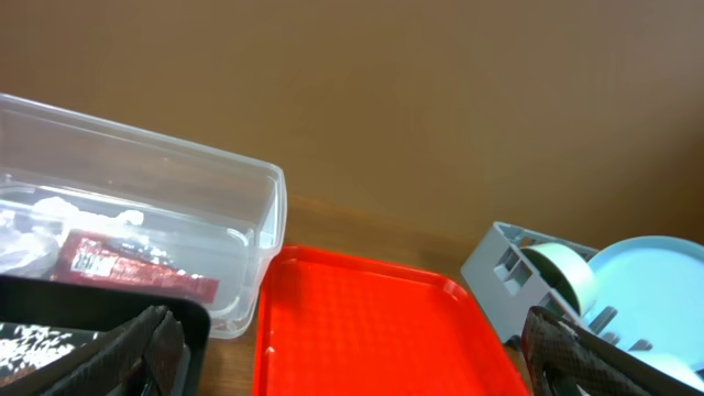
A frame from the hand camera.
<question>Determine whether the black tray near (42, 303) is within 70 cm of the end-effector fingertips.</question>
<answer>yes</answer>
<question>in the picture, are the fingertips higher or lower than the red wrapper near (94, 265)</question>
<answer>The fingertips are lower in the picture.</answer>
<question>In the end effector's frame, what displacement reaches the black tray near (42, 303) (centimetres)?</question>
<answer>In the gripper's own frame, the offset from the fingertips to the black tray near (42, 303) is 24.2 cm to the left, 12.2 cm down and 14.0 cm forward.</answer>
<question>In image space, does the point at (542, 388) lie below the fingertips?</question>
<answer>Yes.</answer>
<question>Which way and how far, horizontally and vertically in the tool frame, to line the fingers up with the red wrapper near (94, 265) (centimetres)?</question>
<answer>It's 22.6 cm to the left and 11.6 cm down.</answer>
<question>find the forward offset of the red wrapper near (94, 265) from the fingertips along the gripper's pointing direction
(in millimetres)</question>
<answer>180 mm.</answer>
